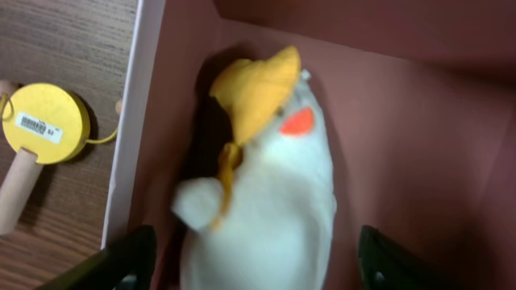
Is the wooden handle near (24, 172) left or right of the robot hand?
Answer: Left
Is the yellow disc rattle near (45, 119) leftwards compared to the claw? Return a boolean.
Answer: True
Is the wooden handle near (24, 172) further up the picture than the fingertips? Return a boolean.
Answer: True
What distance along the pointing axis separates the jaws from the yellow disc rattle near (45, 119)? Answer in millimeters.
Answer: 81 millimeters
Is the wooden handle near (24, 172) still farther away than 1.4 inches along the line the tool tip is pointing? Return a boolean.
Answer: True
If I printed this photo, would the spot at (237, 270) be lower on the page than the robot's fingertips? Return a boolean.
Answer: True
